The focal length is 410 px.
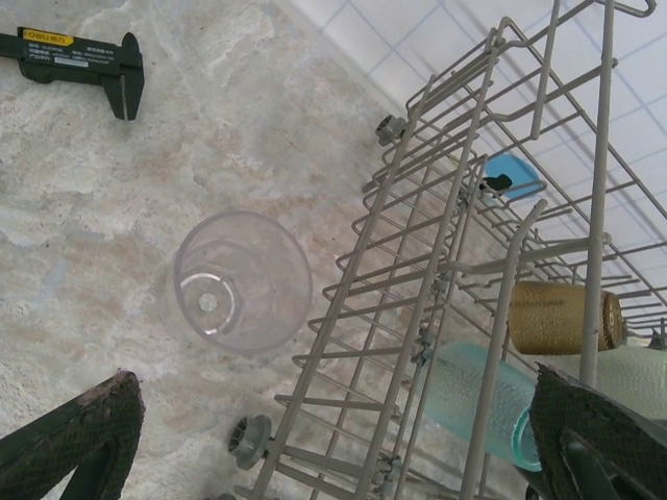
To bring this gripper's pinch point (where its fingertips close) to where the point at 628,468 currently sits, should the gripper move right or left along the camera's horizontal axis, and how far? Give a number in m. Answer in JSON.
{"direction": "right", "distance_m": 0.047}

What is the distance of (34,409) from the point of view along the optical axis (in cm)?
23.5

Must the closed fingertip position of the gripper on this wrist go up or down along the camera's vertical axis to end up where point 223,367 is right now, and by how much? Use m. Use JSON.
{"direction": "down", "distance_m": 0.052}

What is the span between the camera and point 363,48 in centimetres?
48.1

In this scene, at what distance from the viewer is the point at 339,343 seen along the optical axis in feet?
1.118

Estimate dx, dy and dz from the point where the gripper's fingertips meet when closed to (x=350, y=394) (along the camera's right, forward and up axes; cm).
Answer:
(1.4, 24.4, -8.5)

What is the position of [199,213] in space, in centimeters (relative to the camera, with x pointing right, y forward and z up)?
(-10.5, 32.2, 3.1)

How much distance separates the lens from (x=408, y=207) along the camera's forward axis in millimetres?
456

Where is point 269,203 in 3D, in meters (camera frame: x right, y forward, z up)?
(-0.055, 0.360, 0.043)

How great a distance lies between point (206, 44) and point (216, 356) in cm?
27.6

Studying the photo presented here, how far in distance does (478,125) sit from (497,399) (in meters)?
0.194

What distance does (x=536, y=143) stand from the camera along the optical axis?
0.499m

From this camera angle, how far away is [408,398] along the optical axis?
0.384m

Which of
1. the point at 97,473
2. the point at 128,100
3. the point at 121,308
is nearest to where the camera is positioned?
the point at 97,473

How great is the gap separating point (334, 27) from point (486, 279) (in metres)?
0.350

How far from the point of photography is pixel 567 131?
47.2 cm

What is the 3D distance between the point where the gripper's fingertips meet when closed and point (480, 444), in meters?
0.080

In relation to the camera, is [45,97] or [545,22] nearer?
[45,97]

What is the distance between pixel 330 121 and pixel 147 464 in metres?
0.341

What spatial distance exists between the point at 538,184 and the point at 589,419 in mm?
535

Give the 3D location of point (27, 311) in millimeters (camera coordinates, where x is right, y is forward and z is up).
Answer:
(-185, 245, -36)

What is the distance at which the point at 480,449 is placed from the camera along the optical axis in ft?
0.474

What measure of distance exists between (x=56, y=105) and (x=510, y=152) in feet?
1.594

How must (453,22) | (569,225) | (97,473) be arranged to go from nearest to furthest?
(97,473) < (453,22) < (569,225)

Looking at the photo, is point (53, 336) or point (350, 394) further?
point (350, 394)

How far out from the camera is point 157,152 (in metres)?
0.316

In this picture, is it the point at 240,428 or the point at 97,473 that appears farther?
the point at 240,428
